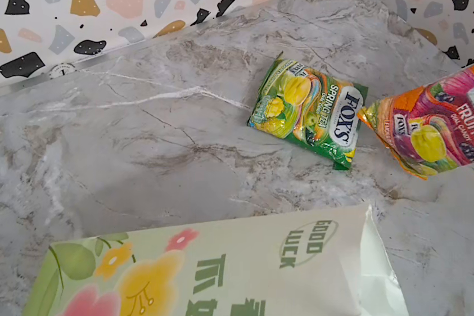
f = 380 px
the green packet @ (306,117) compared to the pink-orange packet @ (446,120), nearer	the pink-orange packet
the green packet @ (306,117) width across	14.0 cm
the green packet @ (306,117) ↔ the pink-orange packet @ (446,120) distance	16.3 cm
